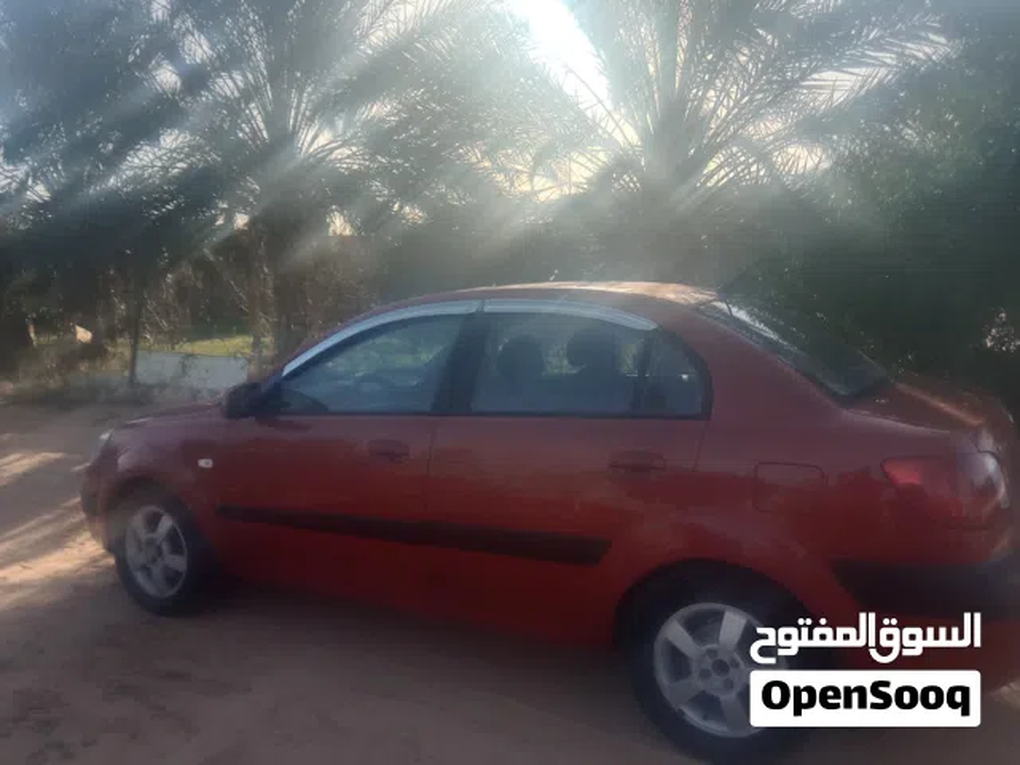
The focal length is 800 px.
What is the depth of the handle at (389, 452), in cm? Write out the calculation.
Edge pixels: (367, 447), (410, 453)
Physical span ≈ 15.2 cm
Span in the image = √((410 - 367)² + (453 - 447)²) = 43 px
Depth = focal length · physical span / span in the image = 800 · 15.2 / 43 = 282.8 cm
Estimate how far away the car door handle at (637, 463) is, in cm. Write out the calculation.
Edge pixels: (609, 461), (665, 461)
Physical span ≈ 16.7 cm
Span in the image = 665 - 609 = 56 px
Depth = focal length · physical span / span in the image = 800 · 16.7 / 56 = 238.6 cm
